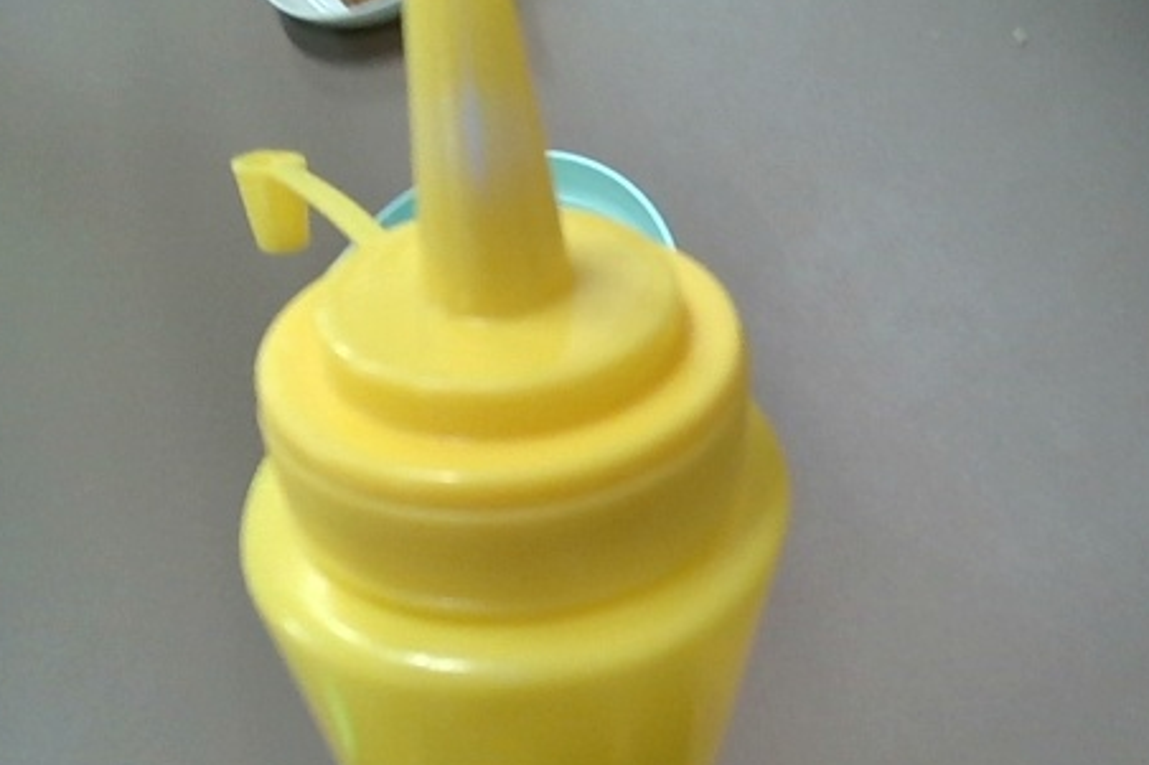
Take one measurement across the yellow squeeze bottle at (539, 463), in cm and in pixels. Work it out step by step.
Actual size ≈ 4.0 cm
Edge pixels: (254, 600), (745, 365)
Apparent size = √((745 − 254)² + (600 − 365)²) = 544 px
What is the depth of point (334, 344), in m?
0.07
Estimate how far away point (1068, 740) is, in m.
0.32
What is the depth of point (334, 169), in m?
0.53
